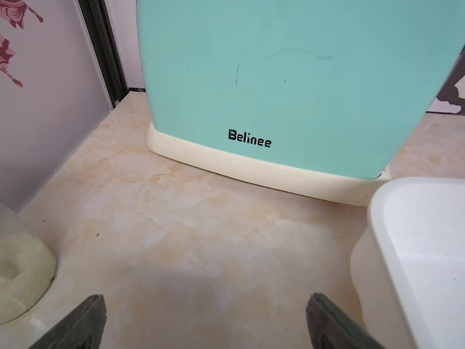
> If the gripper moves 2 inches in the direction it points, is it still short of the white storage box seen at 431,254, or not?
Yes.
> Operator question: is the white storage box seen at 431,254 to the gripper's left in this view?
No.
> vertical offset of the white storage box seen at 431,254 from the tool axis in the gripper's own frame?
1.7 inches down.
